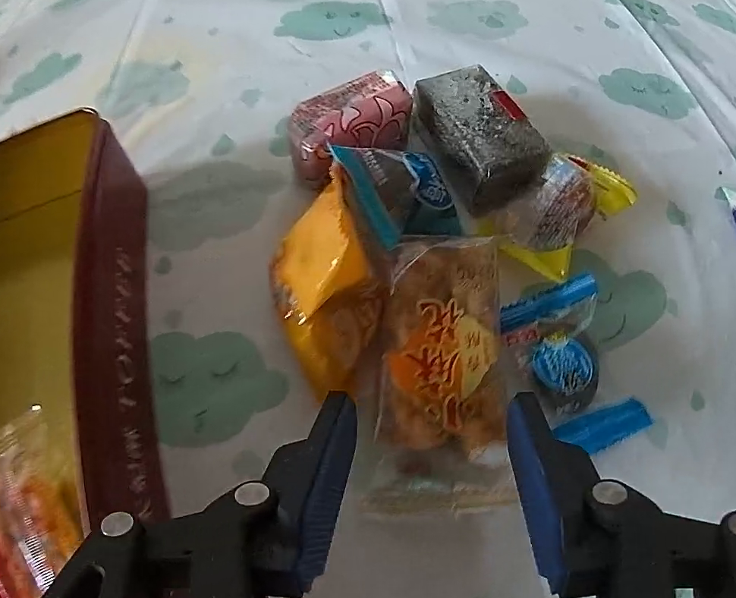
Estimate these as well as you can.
Please identify which of the surface at <119, 160> and the surface at <478, 448> is nearest the camera. Answer in a sentence.
Answer: The surface at <119, 160> and the surface at <478, 448> differ in depth, and the closer of them is the surface at <478, 448>.
dist the surface at <152, 67> to the surface at <220, 48>? (Unit: metres) Answer in a sentence.
Answer: In the real scene, the surface at <152, 67> and the surface at <220, 48> are separated by 0.043 m, point to point.
What's the depth of the surface at <220, 48> in this frame? (Unit: metres) Answer in a sentence.
Answer: Measured from the camera, the surface at <220, 48> is 0.235 m away.
What's the 3D distance the surface at <461, 96> to the surface at <692, 316>? (Unit: metres) Answer in a sentence.
Answer: The surface at <461, 96> and the surface at <692, 316> sit about 0.137 m from each other.
Is the surface at <692, 316> further back in the scene than the surface at <152, 67>? Yes or no?
Answer: no
